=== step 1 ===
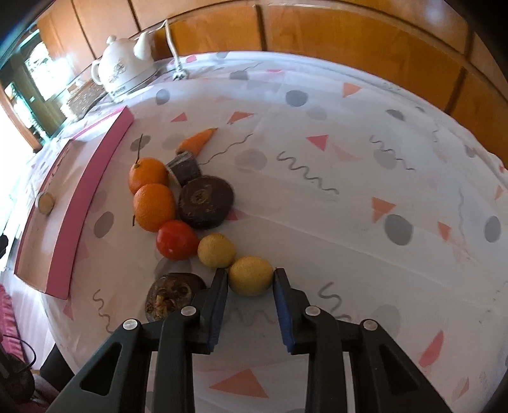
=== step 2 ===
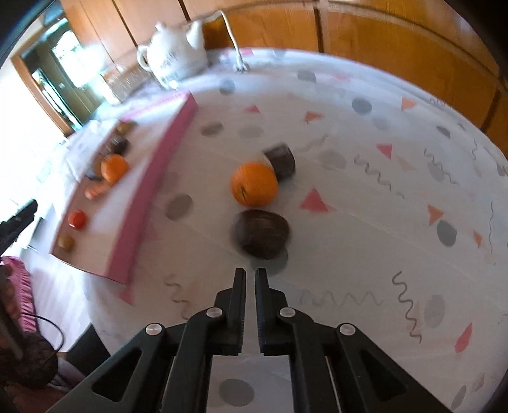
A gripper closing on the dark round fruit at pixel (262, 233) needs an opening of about 42 millimeters.
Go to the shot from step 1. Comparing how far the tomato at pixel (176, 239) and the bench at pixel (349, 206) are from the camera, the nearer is the tomato.
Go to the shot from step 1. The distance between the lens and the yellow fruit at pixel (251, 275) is 111 millimeters.
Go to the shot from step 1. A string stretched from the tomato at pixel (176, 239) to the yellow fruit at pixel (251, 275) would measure 56 millimeters.
